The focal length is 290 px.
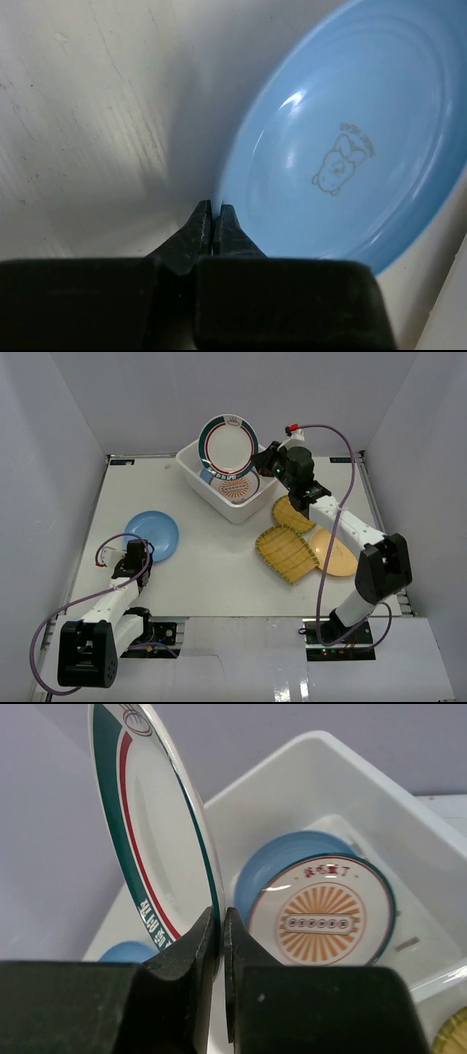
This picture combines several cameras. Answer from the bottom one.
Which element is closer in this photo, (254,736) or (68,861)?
(254,736)

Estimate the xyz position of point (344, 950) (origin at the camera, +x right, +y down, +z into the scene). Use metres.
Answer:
(0.134, 0.081, 0.344)

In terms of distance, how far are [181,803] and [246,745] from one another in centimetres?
35.8

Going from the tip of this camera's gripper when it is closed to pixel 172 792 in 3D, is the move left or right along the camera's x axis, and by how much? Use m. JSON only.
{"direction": "left", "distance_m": 0.035}

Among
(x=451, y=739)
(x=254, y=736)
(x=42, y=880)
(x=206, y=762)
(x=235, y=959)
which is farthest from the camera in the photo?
(x=42, y=880)

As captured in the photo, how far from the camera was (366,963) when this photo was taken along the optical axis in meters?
0.32

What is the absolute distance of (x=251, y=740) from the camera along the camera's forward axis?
0.47 meters

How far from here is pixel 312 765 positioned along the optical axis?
41.0cm

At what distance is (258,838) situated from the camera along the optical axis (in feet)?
1.62

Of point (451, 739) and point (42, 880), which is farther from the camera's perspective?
point (42, 880)

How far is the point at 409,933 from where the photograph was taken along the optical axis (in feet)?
1.14

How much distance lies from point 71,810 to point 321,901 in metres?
0.63

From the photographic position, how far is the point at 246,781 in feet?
1.36

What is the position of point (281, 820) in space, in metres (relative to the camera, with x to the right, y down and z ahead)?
(0.080, -0.106, 0.480)

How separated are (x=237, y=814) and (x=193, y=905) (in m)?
0.27

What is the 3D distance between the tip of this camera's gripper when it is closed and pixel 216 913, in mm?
18

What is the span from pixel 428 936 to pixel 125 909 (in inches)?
24.59

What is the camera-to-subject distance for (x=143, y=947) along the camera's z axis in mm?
559

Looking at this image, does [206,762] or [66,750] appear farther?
[66,750]

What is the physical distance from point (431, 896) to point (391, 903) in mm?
41

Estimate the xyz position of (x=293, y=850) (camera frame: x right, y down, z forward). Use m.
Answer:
(0.094, -0.051, 0.450)

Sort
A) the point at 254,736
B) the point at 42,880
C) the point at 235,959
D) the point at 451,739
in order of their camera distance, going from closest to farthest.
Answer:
the point at 235,959
the point at 451,739
the point at 254,736
the point at 42,880

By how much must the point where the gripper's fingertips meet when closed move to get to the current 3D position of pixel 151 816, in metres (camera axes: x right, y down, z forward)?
(-0.060, -0.071, 0.079)

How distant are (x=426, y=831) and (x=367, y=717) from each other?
209mm

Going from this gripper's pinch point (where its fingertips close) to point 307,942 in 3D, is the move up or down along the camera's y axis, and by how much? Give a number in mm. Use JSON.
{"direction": "down", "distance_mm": 61}

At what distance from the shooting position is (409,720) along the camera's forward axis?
351 millimetres

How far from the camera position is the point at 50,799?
2.130 feet
